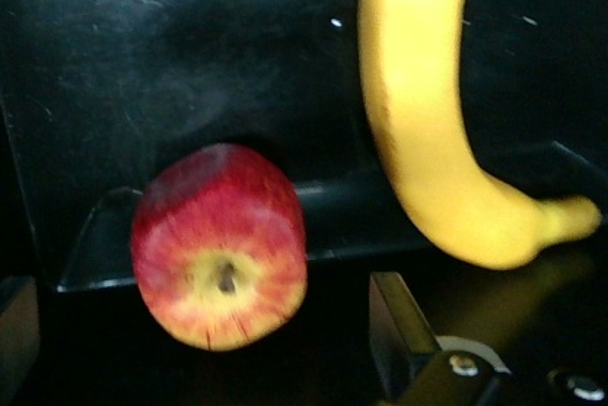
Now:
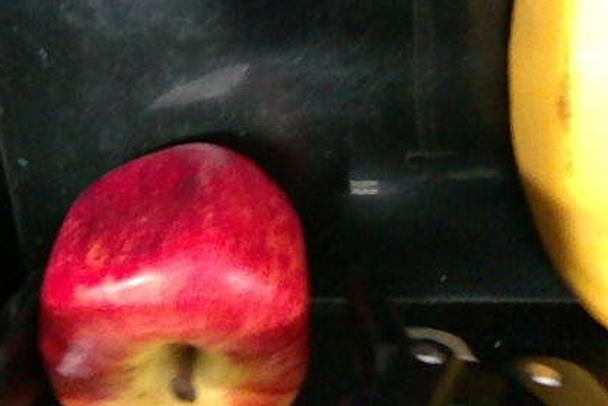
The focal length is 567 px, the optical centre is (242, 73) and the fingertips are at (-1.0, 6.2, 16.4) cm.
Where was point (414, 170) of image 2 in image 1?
[319, 174]
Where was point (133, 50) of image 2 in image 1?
[113, 102]
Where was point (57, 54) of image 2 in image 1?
[59, 111]
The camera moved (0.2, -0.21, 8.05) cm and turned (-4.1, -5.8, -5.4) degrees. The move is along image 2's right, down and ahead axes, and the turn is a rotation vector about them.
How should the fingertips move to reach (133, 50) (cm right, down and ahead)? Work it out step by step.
In image 1: (113, 102)
Lens distortion: small
Corrected for the turn = (113, 102) rotated by (4.1, 5.8, 5.4) degrees = (172, 52)
Shift in x = 172 - 133 = 39 px
Pixels from centre = 172 - 242 = -70 px
Depth = (focal length * move right - pixels from centre * move ahead) / shift = (567 * 0.2 - (-70) * 8.05) / 39 = (113.4 - (-563.5)) / 39 = 676.9 / 39 = 17.4 cm
Right of the camera = (x - centre x) * depth / focal length = (133 - 242) * 17.4 / 567 = -3.3 cm
Down from the camera = (y - centre y) * depth / focal length = (50 - 73) * 17.4 / 567 = -0.7 cm
Offset = (right, down, depth) - fingertips = (-3.3, -0.7, 17.4) - (-1.0, 6.2, 16.4) = (-2.3, -6.9, 1.0) cm
If I closed now, would that point be between the fingertips? no
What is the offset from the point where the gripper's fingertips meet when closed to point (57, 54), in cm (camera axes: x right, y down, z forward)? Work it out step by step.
In image 1: (59, 111)
Lens distortion: small
Corrected for the turn = (59, 111) rotated by (4.1, 5.8, 5.4) degrees = (120, 56)
Shift in x = 120 - 57 = 63 px
Pixels from centre = 120 - 242 = -122 px
Depth = (focal length * move right - pixels from centre * move ahead) / shift = (567 * 0.2 - (-122) * 8.05) / 63 = (113.4 - (-982.1)) / 63 = 1095.5 / 63 = 17.4 cm
Right of the camera = (x - centre x) * depth / focal length = (57 - 242) * 17.4 / 567 = -5.7 cm
Down from the camera = (y - centre y) * depth / focal length = (54 - 73) * 17.4 / 567 = -0.6 cm
Offset = (right, down, depth) - fingertips = (-5.7, -0.6, 17.4) - (-1.0, 6.2, 16.4) = (-4.7, -6.8, 1.0) cm
If I closed now, would that point be between the fingertips? no
